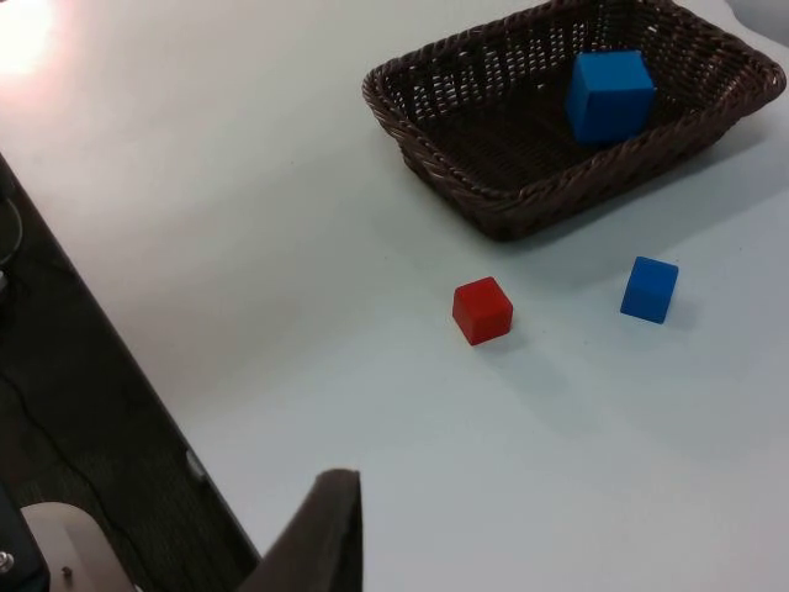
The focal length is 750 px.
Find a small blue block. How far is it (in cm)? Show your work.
Position in the image: (654, 278)
Edges: (641, 317), (657, 262)
Size in pixels = √((657 - 641)² + (317 - 262)²) = 57 px
True size ≈ 3.8 cm
Depth = focal length · true size / size in pixels = 750 · 3.8 / 57 = 50.0 cm
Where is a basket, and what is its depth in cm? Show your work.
Position in the image: (470, 105)
Edges: (411, 168), (723, 32)
Size in pixels = √((723 - 411)² + (168 - 32)²) = 340 px
True size ≈ 27.9 cm
Depth = focal length · true size / size in pixels = 750 · 27.9 / 340 = 61.5 cm
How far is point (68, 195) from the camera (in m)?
0.600
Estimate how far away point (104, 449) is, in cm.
139.2
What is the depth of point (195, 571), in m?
1.238
